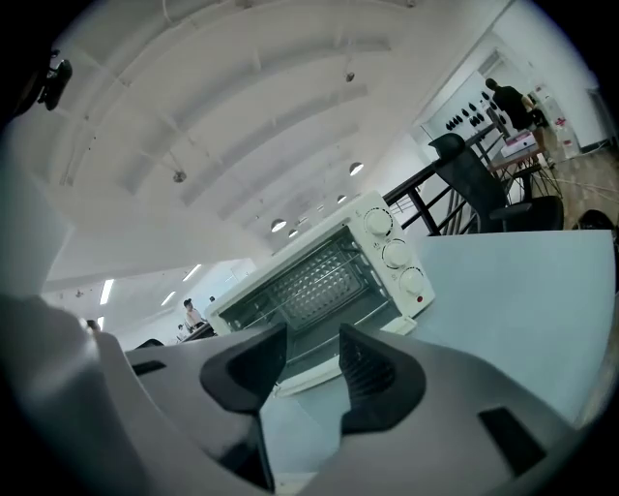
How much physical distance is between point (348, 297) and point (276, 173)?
426.4 centimetres

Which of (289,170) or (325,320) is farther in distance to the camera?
(289,170)

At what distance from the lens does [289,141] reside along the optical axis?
10.360 feet

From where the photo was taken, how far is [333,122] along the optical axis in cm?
319.6

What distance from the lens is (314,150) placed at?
3.812 metres

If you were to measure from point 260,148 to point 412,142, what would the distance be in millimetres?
4559

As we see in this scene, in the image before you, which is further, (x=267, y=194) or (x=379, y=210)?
(x=267, y=194)

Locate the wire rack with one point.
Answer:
(314, 281)

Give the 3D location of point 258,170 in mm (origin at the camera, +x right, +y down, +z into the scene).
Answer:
(-1401, -2141, 3382)

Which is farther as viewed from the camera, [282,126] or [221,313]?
[282,126]

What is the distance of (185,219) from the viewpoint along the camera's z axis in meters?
2.689

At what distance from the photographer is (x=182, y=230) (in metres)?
2.522

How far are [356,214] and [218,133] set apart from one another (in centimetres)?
327.7

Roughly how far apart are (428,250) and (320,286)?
0.424 meters

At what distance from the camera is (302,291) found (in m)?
0.509

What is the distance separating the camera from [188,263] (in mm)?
2419

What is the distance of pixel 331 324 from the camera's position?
44.4 cm

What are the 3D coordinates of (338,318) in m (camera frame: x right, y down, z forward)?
(0.083, 0.214, 0.451)
